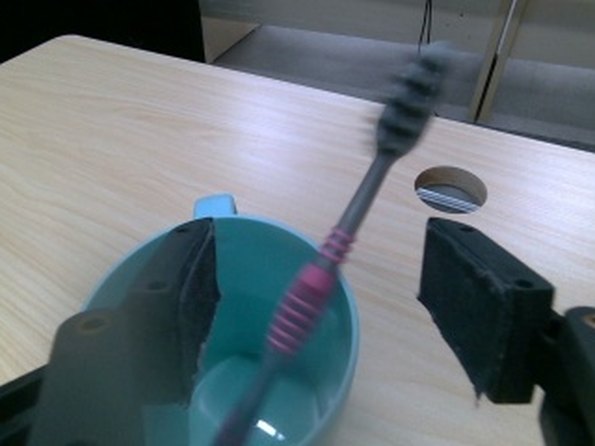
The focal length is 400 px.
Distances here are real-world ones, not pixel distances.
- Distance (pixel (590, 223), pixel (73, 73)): 52.0 cm
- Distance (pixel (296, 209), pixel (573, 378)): 23.1 cm
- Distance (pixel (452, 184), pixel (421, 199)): 3.8 cm
